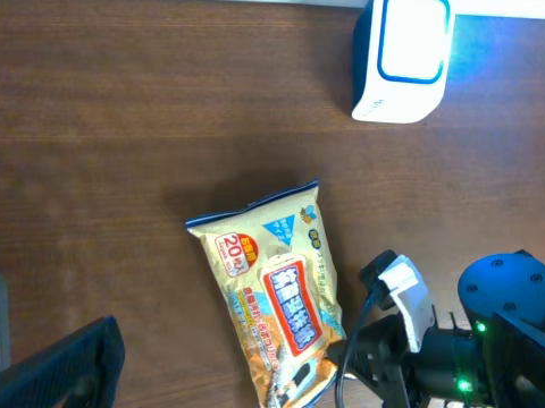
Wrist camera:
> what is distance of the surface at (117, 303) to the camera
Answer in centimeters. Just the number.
37.0
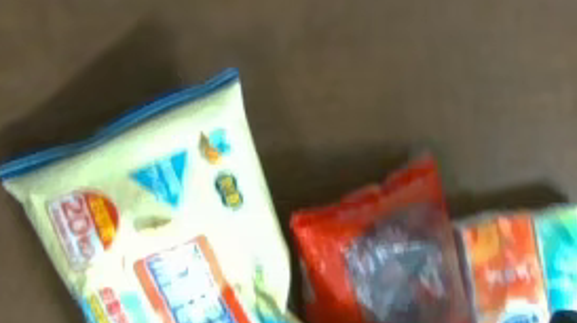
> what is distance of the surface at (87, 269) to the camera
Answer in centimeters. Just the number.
34.5
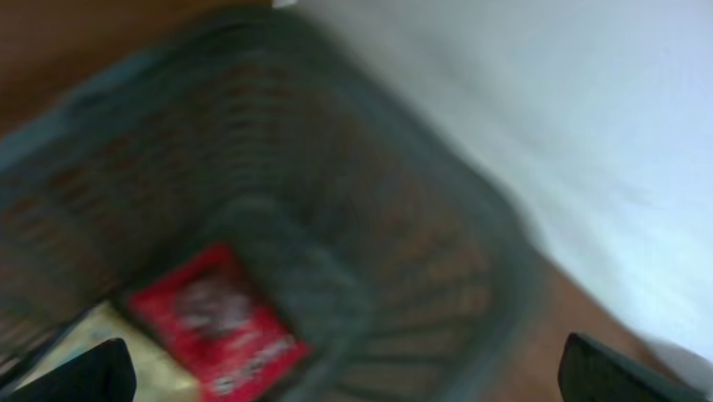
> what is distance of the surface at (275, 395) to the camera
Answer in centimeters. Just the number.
45.0
